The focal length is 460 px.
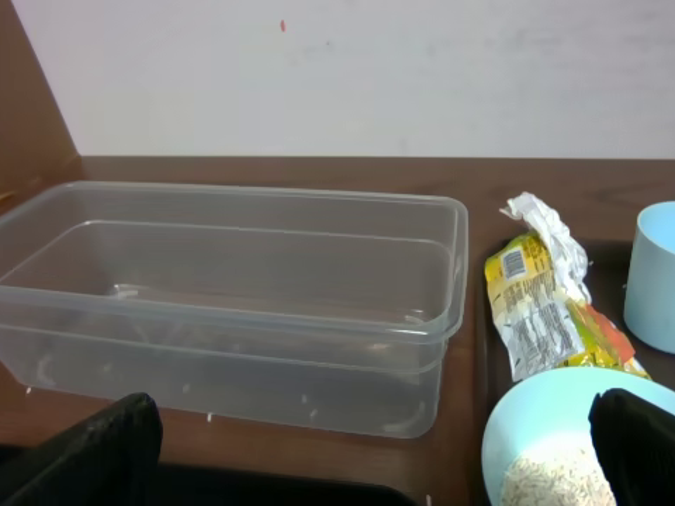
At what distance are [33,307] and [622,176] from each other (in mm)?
574

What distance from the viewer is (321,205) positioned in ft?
1.080

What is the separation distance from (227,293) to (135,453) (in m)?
0.313

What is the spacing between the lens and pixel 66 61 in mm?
646

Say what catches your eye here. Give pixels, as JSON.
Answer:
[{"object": "clear box", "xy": [206, 294]}]

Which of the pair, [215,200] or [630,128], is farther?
[630,128]

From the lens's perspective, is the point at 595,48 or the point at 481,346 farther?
the point at 595,48

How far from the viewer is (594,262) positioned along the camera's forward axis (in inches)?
15.05

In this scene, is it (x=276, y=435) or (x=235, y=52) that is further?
(x=235, y=52)

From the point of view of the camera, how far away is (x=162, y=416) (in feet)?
0.989

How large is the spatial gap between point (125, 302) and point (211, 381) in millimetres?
67

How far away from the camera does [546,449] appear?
0.760 ft

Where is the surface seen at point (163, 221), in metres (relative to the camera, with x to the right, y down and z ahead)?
(-0.137, -0.025, 0.376)

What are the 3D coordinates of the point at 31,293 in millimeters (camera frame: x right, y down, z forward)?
(-165, 22, 260)

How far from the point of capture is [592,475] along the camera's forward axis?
219 millimetres

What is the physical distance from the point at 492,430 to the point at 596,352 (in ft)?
0.303

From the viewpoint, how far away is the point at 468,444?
10.13 inches

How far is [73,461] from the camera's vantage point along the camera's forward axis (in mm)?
73
